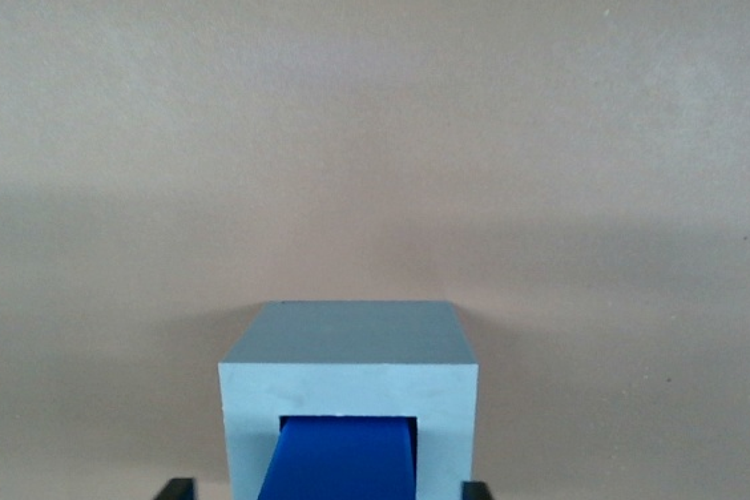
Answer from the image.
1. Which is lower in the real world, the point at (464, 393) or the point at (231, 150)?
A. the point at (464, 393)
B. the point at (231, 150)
B
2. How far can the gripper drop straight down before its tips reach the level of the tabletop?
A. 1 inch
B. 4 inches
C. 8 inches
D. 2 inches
B
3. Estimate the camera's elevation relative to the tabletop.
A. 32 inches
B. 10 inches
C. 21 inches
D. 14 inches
B
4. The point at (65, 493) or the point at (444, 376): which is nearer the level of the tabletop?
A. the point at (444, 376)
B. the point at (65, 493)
B
